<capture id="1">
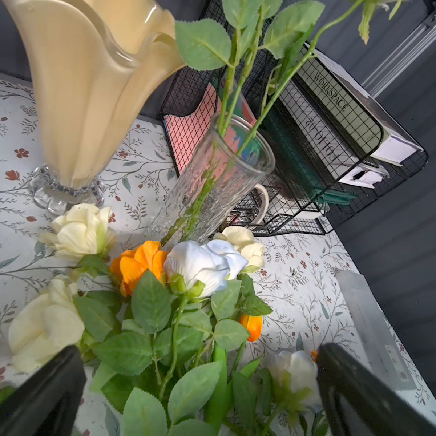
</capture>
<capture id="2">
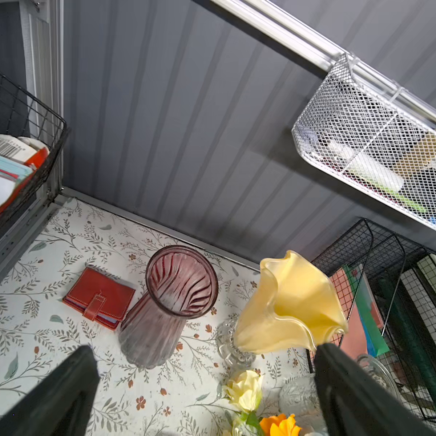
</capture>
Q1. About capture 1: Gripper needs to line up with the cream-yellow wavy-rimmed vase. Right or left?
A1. left

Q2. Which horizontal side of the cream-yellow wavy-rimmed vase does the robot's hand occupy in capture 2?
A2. left

